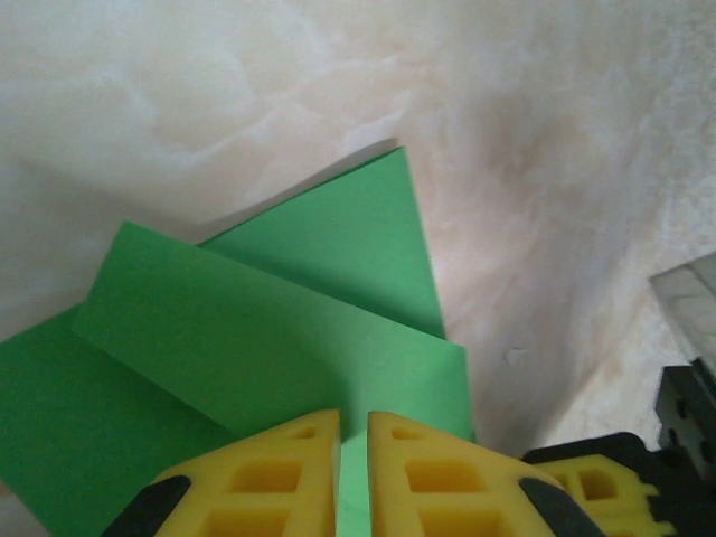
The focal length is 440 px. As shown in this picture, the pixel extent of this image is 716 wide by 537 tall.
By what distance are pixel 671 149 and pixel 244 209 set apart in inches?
11.16

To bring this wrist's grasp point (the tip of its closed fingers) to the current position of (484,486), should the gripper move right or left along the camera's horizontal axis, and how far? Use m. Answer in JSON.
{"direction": "right", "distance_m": 0.019}

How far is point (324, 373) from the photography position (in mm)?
93

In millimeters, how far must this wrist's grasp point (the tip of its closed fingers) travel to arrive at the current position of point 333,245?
40

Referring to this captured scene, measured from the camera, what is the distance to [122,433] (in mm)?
73

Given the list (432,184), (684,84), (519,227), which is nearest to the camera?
(432,184)

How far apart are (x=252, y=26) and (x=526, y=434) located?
176 millimetres

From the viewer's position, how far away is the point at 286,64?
0.284ft

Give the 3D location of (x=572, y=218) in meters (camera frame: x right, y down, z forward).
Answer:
(0.092, -0.022, 0.182)

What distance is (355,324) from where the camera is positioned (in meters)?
0.097

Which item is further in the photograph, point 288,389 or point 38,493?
point 288,389

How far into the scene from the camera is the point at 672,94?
249 mm

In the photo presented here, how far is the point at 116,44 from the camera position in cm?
6.7

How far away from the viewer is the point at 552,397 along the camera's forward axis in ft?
0.632

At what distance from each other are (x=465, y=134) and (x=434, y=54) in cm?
2.4

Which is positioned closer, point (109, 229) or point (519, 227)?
point (109, 229)

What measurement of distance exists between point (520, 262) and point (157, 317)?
12.8 cm

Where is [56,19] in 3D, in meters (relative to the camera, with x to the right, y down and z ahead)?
(-0.042, -0.036, 0.062)

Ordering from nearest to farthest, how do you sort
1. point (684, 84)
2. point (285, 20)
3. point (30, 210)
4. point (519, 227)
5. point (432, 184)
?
point (30, 210) < point (285, 20) < point (432, 184) < point (519, 227) < point (684, 84)

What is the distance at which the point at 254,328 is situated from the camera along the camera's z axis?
81 millimetres

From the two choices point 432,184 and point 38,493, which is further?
point 432,184

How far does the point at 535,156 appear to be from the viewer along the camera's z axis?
0.508ft

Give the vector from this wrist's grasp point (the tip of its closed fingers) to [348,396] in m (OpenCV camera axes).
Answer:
(-0.001, -0.006, 0.005)

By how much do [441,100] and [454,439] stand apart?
0.086 metres

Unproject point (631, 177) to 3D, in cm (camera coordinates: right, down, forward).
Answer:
(14.3, -4.8, 22.2)

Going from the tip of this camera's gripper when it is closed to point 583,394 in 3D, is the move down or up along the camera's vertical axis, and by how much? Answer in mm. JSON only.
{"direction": "down", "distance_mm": 27}

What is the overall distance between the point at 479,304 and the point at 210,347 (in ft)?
0.310
